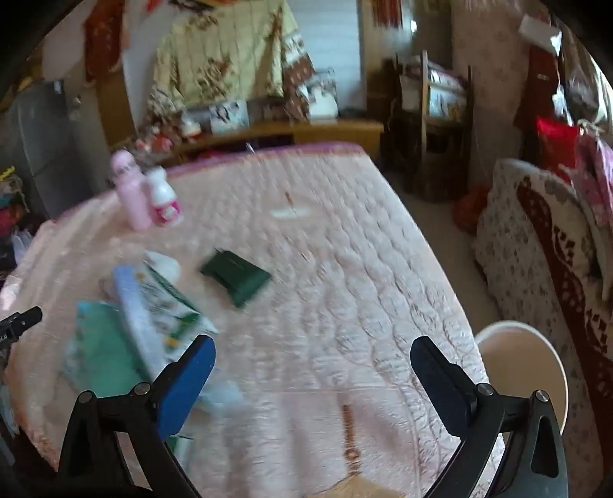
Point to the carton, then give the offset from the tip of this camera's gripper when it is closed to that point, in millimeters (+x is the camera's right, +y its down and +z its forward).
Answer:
(161, 307), offset (-130, -6, 47)

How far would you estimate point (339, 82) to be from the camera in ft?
3.989

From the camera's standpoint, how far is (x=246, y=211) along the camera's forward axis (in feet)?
1.283

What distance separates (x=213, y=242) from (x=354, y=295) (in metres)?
0.220

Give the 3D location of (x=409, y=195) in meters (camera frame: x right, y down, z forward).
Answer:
(0.621, -0.466, 1.306)

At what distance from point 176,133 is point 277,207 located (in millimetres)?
1350

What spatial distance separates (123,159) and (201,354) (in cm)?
42.4

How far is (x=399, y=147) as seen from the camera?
135.6cm

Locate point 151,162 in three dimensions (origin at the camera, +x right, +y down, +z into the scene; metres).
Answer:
(-1.002, -0.702, 1.148)

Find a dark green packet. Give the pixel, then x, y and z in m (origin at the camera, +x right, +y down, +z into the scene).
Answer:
(238, 274), at (-0.077, 0.003, 0.250)

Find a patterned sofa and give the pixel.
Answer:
(536, 245)

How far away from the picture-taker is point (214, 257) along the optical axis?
0.275m

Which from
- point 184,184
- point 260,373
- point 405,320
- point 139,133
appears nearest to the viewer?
point 260,373

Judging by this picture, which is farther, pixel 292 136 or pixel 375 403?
pixel 292 136

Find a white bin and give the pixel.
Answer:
[525,368]

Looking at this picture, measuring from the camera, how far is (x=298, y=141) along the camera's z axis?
48.90 inches

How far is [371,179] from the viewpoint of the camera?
46.1 centimetres

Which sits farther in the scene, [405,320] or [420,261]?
[420,261]

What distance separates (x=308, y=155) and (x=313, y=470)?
2.133 ft

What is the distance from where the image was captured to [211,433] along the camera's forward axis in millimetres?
150

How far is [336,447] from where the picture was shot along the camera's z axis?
0.142m
